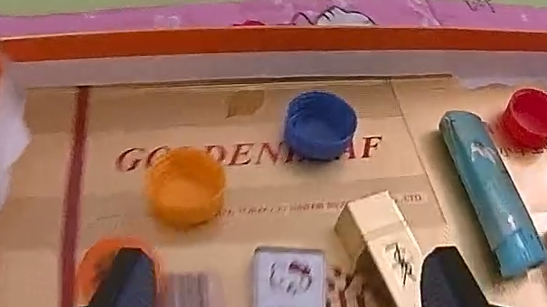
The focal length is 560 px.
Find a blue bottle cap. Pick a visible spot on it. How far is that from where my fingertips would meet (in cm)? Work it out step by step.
Where the fingertips would meet: at (290, 259), depth ≈ 13.1 cm
Blue bottle cap: at (321, 125), depth ≈ 24.2 cm
Ahead = object depth - fingertip depth = 24.2 - 13.1 = 11.1 cm
Right of the fingertips ≈ 1.3 cm
Down from the fingertips ≈ -3.0 cm
Distance = √(ahead² + right² + down²) = √(11.1² + 1.3² + (-3.0)²) = 11.6 cm
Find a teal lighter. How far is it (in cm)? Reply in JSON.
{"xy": [496, 202], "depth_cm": 21.5}
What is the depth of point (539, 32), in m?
0.27
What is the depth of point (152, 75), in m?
0.25
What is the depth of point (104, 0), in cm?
29.3
